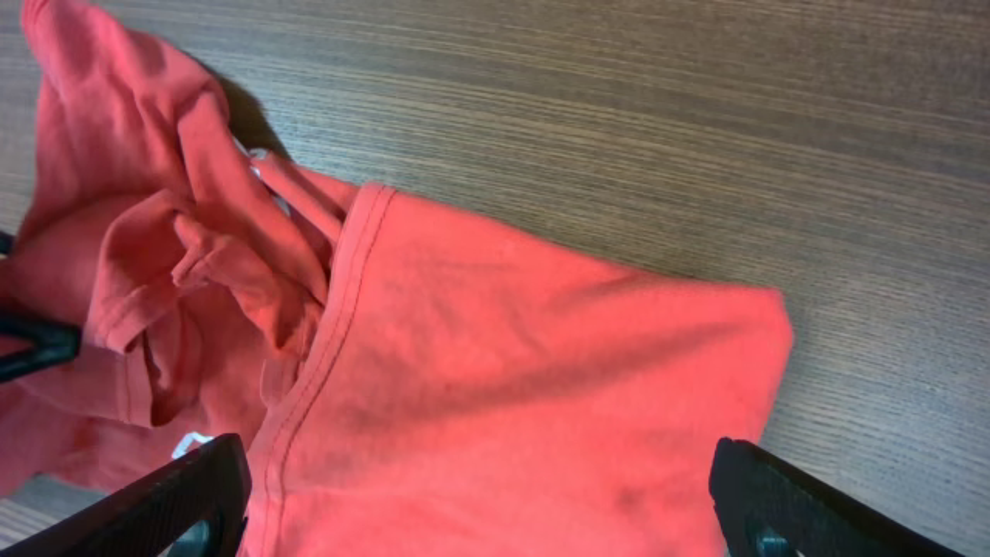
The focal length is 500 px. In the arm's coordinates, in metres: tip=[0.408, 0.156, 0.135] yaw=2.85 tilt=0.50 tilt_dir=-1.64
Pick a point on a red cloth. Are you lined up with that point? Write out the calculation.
Red cloth: at (480, 387)
Spot straight below the gripper: (527, 371)
Offset right in the image ≈ -0.022 m
Offset up in the image ≈ -0.008 m
Image right, in the arm's axes = (cos(yaw), sin(yaw)) = (cos(2.85), sin(2.85)) = (-0.958, 0.287)
Image up, in the arm's axes = (-sin(yaw), cos(yaw)) = (-0.287, -0.958)
Move = offset right * image right + offset up * image up = -0.022 * (-0.958, 0.287) + (-0.008) * (-0.287, -0.958) = (0.023, 0.001) m
New position = tip + move = (0.408, 0.156) + (0.023, 0.001) = (0.431, 0.157) m
Distance to move = sqrt(0.023^2 + 0.001^2) = 0.023 m
Lined up (within 0.02 m)? 0.023 >= 0.02, so no
